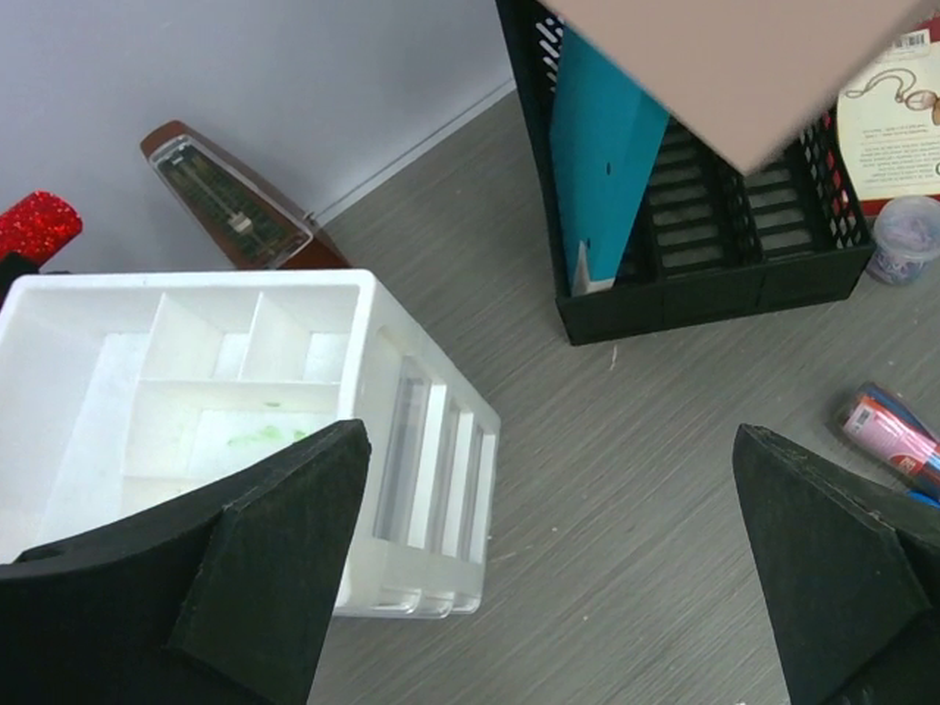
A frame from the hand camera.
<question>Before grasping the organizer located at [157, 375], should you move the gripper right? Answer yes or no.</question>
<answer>no</answer>
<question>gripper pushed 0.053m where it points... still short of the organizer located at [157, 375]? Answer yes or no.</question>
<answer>yes</answer>
